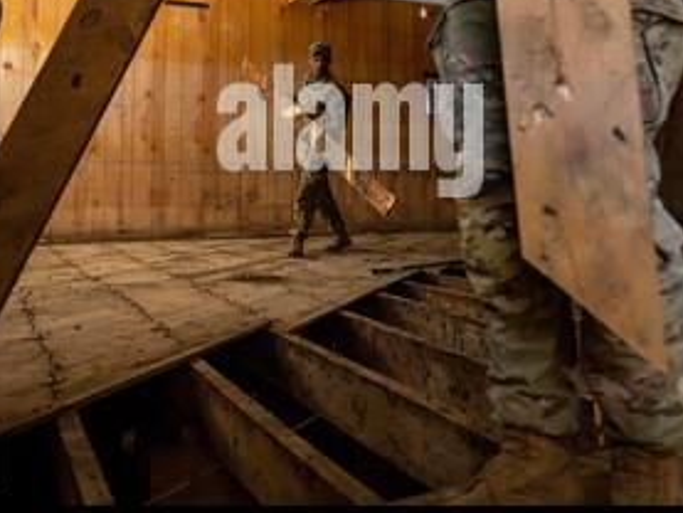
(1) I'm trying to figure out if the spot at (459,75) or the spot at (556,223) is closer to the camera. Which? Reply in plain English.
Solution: the spot at (556,223)
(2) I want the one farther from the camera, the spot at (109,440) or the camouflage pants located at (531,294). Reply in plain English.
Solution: The spot at (109,440) is the more distant one.
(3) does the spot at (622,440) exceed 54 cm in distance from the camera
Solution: Yes
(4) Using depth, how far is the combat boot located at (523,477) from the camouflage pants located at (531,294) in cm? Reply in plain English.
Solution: That's roughly 32 cm.
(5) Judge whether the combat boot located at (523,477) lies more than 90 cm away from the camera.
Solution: Yes
